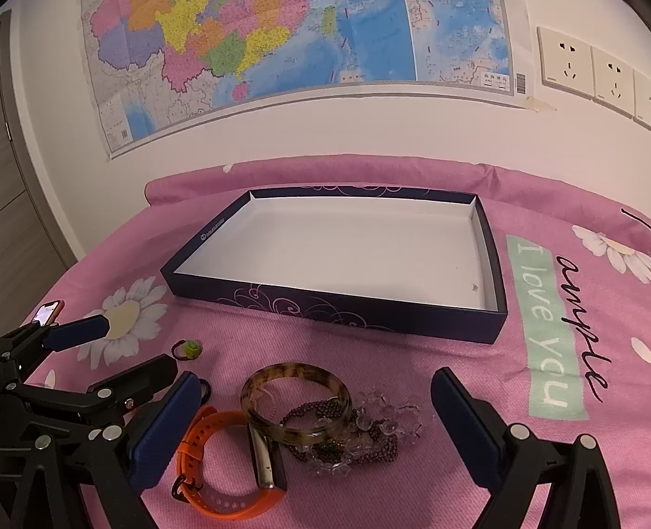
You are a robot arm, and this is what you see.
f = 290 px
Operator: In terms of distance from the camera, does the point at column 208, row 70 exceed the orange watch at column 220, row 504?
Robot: yes
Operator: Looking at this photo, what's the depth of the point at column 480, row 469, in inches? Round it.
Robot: 2
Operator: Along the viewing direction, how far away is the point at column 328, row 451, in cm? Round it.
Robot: 12
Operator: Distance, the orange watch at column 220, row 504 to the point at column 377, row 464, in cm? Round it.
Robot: 9
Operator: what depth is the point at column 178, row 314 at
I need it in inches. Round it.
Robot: 9
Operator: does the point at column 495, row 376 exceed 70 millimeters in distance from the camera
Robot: yes
